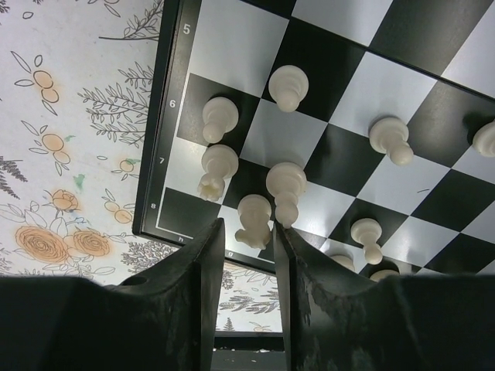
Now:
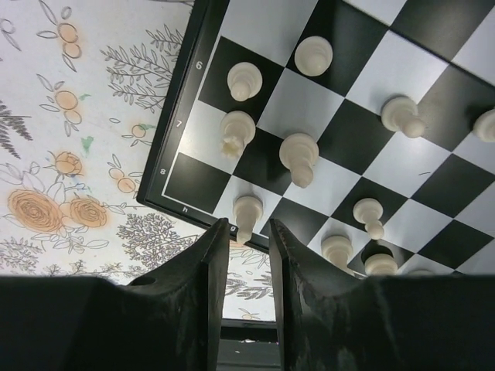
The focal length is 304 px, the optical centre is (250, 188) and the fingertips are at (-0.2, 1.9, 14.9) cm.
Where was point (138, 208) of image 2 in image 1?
[137, 236]
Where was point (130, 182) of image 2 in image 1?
[126, 213]
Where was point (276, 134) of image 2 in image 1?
[261, 164]
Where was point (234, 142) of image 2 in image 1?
[213, 183]
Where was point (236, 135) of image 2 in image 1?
[214, 176]
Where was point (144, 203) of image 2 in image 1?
[139, 235]
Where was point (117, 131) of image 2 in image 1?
[105, 167]
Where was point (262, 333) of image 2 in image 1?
[276, 343]
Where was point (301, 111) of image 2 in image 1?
[284, 139]
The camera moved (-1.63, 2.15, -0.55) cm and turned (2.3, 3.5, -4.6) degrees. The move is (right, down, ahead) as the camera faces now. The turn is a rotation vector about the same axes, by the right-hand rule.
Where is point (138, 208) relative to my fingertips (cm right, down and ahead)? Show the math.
Match in image 1: (137, 236)
Lens distortion: small
Corrected for the turn = (137, 236) rotated by (-2.3, -3.5, 4.6) degrees = (110, 240)
Shift in y = 240 - 208 = 32 px
Pixels from centre = 240 - 188 = 52 px
Depth = (focal length * move down - pixels from centre * move ahead) / shift = (304 * 2.15 - 52 * (-0.55)) / 32 = (653.6 - (-28.6)) / 32 = 682.2 / 32 = 21.3 cm
Right of the camera = (x - centre x) * depth / focal length = (138 - 250) * 21.3 / 304 = -7.8 cm
Down from the camera = (y - centre y) * depth / focal length = (208 - 188) * 21.3 / 304 = 1.4 cm
From the fingertips = (right, down, depth) - fingertips = (-7.8, 1.4, 21.3) - (-0.2, 1.9, 14.9) = (-7.6, -0.5, 6.4) cm
Between the fingers? no
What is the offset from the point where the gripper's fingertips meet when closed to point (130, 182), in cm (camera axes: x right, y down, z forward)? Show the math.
Match in image 1: (126, 213)
Lens distortion: small
Corrected for the turn = (126, 213) rotated by (-2.3, -3.5, 4.6) degrees = (101, 215)
Shift in y = 215 - 182 = 33 px
Pixels from centre = 215 - 188 = 27 px
Depth = (focal length * move down - pixels from centre * move ahead) / shift = (304 * 2.15 - 27 * (-0.55)) / 33 = (653.6 - (-14.85)) / 33 = 668.45 / 33 = 20.3 cm
Right of the camera = (x - centre x) * depth / focal length = (130 - 250) * 20.3 / 304 = -8.0 cm
Down from the camera = (y - centre y) * depth / focal length = (182 - 188) * 20.3 / 304 = -0.4 cm
From the fingertips = (right, down, depth) - fingertips = (-8.0, -0.4, 20.3) - (-0.2, 1.9, 14.9) = (-7.8, -2.3, 5.4) cm
Between the fingers? no
